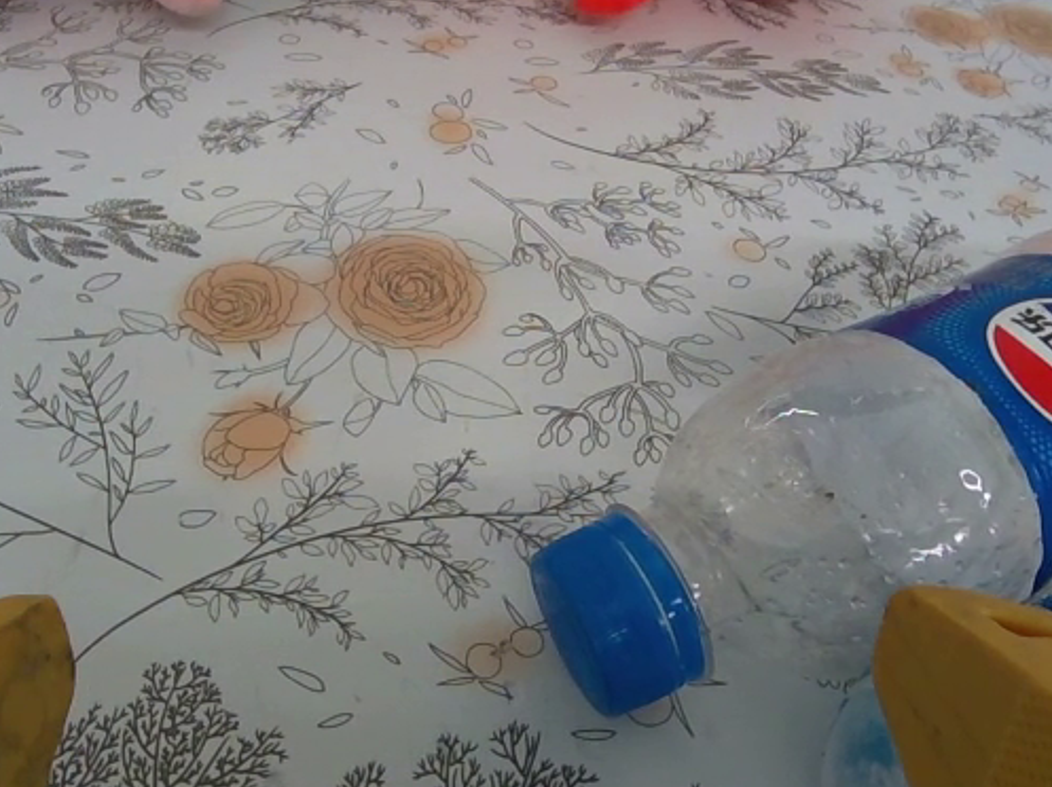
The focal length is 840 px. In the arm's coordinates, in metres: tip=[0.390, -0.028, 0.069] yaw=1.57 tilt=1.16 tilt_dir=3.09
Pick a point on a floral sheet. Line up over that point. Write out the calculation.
Floral sheet: pixel (236, 333)
Where the gripper would land: (433, 772)
Gap right in the image ≈ -0.048 m
Gap up in the image ≈ 0.094 m
Image right, in the arm's axes = (cos(yaw), sin(yaw)) = (cos(1.57), sin(1.57)) = (0.001, 1.000)
Image up, in the arm's axes = (-sin(yaw), cos(yaw)) = (-1.000, 0.001)
Move = gap right * image right + gap up * image up = -0.048 * (0.001, 1.000) + 0.094 * (-1.000, 0.001) = (-0.094, -0.048) m
Target = tip + move = (0.390, -0.028) + (-0.094, -0.048) = (0.296, -0.076) m
Distance to move = sqrt((-0.094)^2 + (-0.048)^2) = 0.106 m
Lined up to begin with (within 0.02 m)? 0.106 >= 0.02, so no
